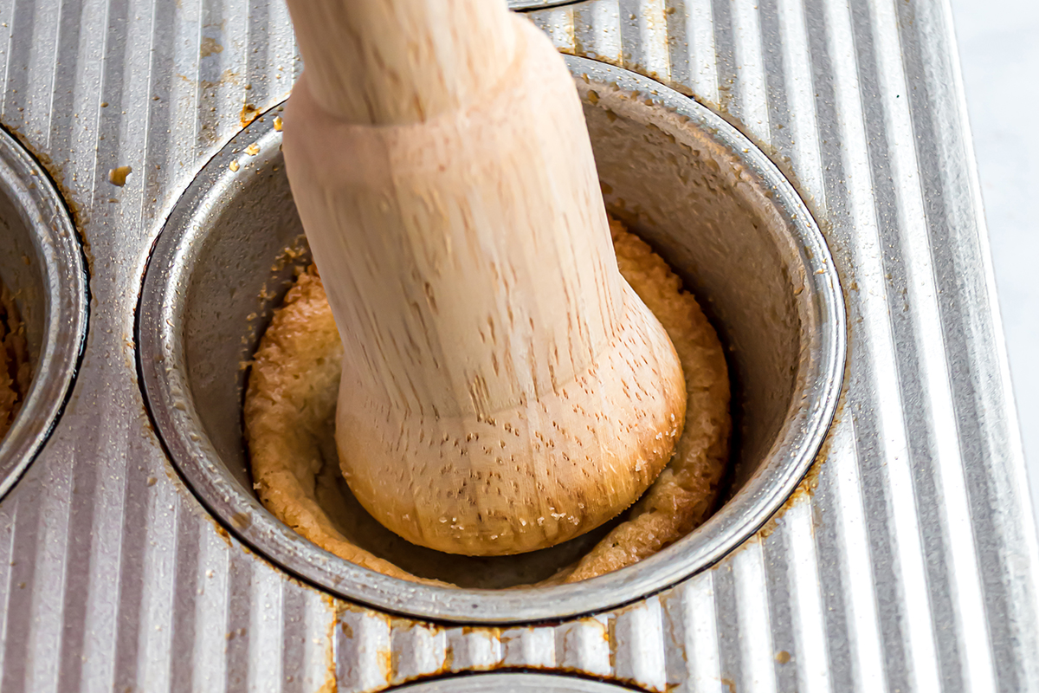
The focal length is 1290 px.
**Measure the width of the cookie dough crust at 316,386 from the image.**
~0.055 m

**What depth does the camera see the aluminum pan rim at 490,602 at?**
~0.122 m

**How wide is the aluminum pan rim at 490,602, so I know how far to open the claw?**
~0.067 m

